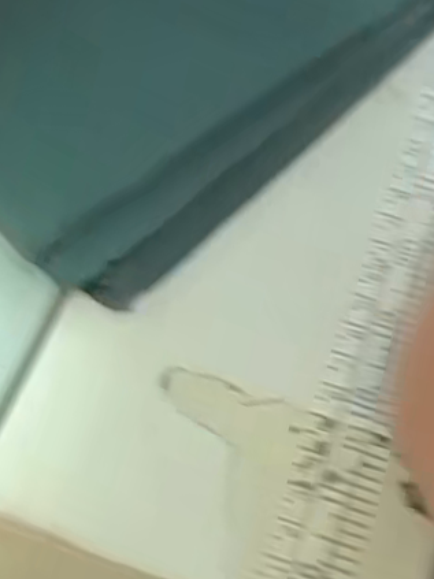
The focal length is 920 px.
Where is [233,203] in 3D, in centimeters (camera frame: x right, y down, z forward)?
(0.5, -2.6, 28.1)

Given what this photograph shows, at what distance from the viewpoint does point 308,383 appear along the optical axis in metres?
0.261

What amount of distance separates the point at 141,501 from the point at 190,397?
0.032m

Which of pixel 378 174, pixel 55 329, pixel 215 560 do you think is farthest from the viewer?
pixel 378 174

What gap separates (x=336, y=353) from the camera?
0.871ft

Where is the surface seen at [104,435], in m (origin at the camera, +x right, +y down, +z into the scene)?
(-0.031, 0.041, 0.254)

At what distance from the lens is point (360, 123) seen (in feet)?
0.992

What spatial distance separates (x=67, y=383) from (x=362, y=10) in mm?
160

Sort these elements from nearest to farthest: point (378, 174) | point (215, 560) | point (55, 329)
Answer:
point (215, 560), point (55, 329), point (378, 174)

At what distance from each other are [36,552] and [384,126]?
0.565ft

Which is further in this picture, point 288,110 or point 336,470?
point 288,110

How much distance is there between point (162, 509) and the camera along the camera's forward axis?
24.4 centimetres

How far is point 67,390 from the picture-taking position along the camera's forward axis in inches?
10.24

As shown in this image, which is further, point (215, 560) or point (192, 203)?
point (192, 203)

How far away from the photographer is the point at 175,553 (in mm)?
239

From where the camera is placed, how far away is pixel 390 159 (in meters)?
0.297

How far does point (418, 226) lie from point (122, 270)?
93 millimetres

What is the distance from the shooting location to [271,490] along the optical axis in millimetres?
247

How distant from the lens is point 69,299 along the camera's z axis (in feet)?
0.887

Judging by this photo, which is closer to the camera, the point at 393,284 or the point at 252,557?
the point at 252,557

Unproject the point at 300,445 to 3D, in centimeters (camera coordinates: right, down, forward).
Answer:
(2.3, 4.3, 25.2)

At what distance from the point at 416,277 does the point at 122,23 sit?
5.39 inches

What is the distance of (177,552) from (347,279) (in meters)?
0.094
